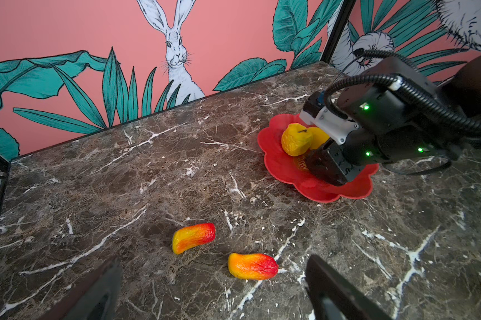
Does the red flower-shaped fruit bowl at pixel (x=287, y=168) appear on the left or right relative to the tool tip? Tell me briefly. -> right
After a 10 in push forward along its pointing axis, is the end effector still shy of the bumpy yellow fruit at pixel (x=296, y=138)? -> Yes
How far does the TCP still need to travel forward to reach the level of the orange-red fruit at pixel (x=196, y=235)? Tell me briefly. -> Looks like 7.0 in.
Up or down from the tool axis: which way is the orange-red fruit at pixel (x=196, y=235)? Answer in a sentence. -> In the gripper's own frame, the vertical direction toward the orange-red fruit at pixel (x=196, y=235) is down.
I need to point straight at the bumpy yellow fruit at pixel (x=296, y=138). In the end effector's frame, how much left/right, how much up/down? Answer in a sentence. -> It's 7.6 in right and 2.5 in down in the gripper's frame.
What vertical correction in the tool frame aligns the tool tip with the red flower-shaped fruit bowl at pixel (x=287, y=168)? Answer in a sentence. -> You'd move 4.9 in down.
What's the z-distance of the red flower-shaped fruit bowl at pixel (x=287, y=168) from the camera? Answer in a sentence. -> It's 17.0 in away.
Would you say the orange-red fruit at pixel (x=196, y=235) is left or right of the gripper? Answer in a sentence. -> I'm going with left.
